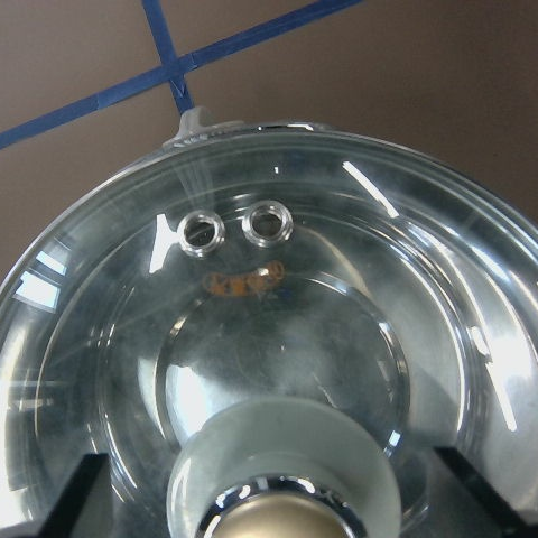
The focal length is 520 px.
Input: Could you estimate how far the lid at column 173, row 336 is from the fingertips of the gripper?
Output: 119mm.
